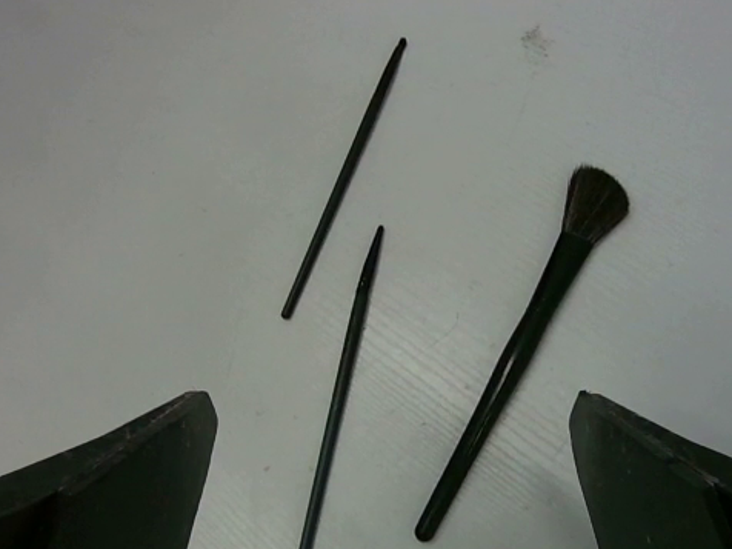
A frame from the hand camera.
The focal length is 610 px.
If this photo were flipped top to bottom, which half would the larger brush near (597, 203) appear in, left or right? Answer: Right.
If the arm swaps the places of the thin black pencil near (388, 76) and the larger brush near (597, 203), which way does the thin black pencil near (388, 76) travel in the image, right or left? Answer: Right.
